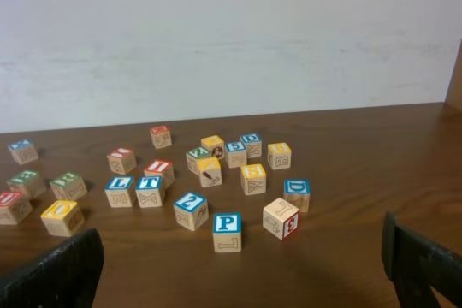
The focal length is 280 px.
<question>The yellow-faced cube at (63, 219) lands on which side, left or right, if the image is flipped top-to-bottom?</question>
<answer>left</answer>
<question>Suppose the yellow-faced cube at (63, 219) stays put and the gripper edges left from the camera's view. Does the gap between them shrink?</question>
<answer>yes</answer>
